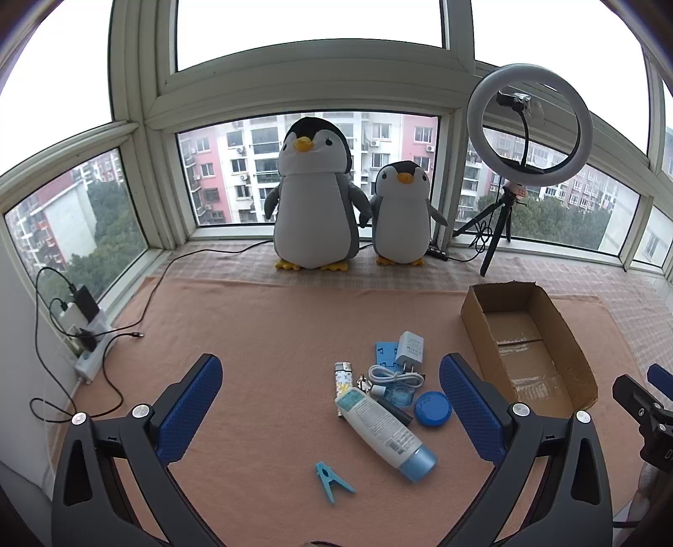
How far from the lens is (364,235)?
1.978ft

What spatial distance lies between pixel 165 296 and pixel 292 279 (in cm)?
27.8

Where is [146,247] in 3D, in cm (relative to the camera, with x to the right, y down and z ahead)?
(-50.9, -8.8, 57.4)

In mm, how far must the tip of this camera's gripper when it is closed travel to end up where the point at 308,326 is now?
280

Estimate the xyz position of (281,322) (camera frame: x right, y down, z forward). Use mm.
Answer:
(-82, 71, 412)

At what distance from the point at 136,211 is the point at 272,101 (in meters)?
0.446

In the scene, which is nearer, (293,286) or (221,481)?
(221,481)

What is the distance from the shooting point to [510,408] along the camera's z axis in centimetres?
6.2

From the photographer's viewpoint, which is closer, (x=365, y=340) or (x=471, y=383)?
(x=471, y=383)

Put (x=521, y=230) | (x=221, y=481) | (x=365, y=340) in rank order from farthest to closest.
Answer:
(x=521, y=230)
(x=365, y=340)
(x=221, y=481)

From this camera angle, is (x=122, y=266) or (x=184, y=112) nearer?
(x=184, y=112)

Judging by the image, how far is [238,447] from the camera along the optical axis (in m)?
0.249

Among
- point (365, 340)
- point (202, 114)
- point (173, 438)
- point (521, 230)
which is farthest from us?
point (521, 230)

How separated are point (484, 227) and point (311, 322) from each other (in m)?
0.429

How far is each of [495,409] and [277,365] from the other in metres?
0.322

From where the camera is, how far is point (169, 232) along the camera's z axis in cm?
59.6

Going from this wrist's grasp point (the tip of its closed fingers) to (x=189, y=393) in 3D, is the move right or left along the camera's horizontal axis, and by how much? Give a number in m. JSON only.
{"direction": "left", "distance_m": 0.050}

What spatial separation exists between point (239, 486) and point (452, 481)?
24.2 cm

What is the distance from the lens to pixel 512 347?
1.107 feet

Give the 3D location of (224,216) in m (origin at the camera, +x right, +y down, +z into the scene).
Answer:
(-0.290, -0.171, 0.646)

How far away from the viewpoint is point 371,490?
20.9cm

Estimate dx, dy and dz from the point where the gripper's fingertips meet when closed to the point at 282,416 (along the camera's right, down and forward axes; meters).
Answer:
(-0.062, 0.136, 0.156)

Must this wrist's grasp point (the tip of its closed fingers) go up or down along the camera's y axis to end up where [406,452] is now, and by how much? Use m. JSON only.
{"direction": "down", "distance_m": 0.147}

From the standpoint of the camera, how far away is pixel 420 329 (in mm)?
390

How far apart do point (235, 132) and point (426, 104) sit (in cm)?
42.2

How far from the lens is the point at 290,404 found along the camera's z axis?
0.300 meters

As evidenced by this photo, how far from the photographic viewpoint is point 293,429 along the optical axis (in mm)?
273
